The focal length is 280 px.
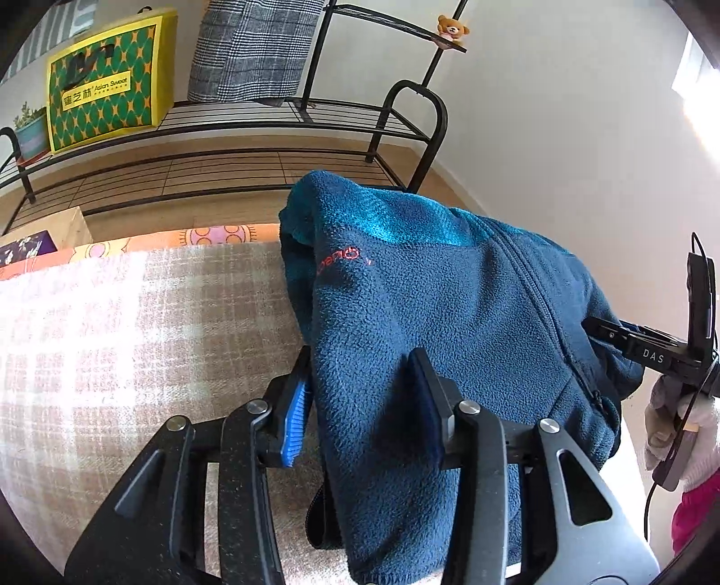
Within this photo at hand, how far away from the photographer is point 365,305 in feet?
0.366

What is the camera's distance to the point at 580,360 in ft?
0.457

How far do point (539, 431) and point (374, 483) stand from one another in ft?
0.179

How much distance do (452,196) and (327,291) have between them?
3.615 ft

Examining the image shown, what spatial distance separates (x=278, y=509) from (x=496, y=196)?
107.4 centimetres

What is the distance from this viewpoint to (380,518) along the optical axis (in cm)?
6.5

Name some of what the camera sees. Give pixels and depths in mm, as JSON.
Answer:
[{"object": "plaid blanket", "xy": [134, 323], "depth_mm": 133}]

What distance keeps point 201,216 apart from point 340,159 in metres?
0.544

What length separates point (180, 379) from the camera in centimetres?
12.7

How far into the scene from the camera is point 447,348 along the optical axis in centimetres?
12.8

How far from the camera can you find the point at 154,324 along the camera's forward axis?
13.9 cm

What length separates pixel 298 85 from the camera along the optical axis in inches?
18.28

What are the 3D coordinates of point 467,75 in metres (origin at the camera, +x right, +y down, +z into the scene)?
(0.448, -0.876, 0.860)

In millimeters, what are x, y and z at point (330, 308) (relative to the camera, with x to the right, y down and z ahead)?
(-12, 9, 108)

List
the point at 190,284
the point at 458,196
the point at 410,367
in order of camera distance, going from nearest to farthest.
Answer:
the point at 410,367 → the point at 190,284 → the point at 458,196

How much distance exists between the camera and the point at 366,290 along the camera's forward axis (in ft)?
0.379

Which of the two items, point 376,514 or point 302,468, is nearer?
point 376,514

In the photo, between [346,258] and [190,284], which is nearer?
[346,258]
